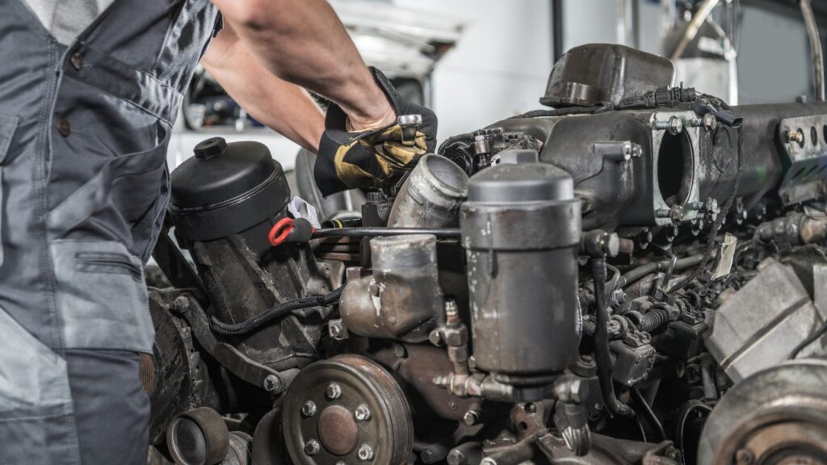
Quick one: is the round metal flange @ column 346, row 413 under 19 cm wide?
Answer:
yes
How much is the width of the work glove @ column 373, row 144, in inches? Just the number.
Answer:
4.4
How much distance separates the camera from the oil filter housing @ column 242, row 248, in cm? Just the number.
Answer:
141.0
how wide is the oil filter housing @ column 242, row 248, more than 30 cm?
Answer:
no
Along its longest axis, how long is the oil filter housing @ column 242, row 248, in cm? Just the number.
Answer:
27.7
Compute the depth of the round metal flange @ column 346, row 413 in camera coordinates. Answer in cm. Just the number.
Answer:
130.6
